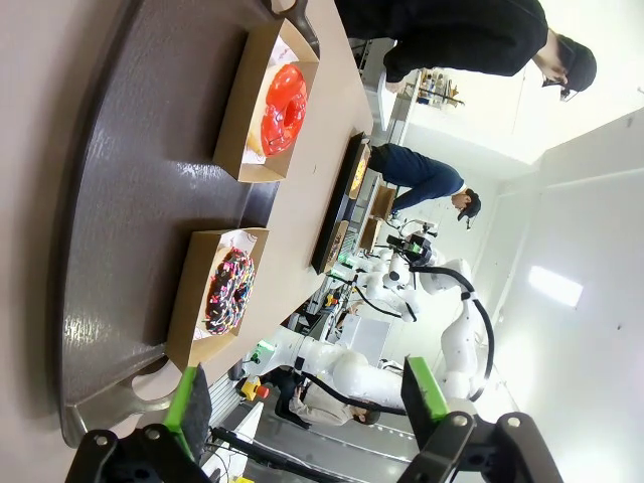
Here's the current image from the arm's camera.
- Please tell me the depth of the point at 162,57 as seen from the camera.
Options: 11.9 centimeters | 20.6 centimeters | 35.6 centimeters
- 20.6 centimeters
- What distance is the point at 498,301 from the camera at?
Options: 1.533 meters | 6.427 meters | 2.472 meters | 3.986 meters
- 3.986 meters
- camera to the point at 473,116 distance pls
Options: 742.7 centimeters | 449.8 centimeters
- 449.8 centimeters
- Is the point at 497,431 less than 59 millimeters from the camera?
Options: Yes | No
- No
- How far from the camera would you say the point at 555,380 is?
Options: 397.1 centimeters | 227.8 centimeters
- 227.8 centimeters
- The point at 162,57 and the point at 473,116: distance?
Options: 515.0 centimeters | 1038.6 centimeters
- 515.0 centimeters
